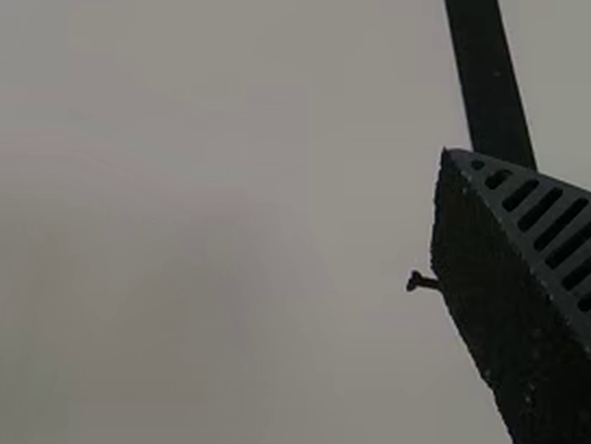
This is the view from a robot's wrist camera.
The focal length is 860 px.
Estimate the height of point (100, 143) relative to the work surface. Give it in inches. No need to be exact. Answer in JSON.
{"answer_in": 0}

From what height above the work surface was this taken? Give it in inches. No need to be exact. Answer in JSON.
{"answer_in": 11}

